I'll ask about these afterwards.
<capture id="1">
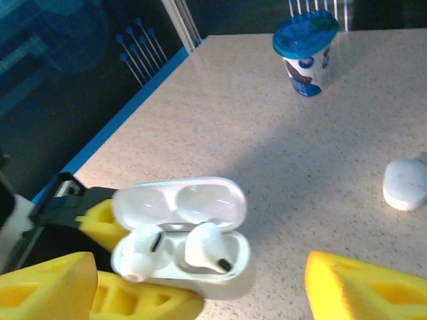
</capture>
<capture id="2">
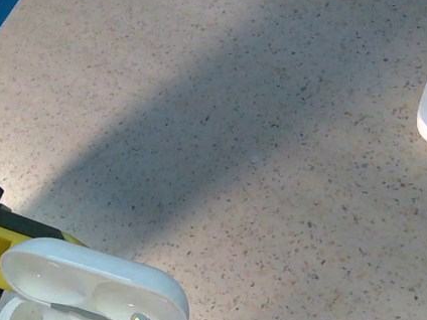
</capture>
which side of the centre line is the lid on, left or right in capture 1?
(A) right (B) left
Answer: (A) right
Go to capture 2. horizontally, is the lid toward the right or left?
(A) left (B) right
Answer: (A) left
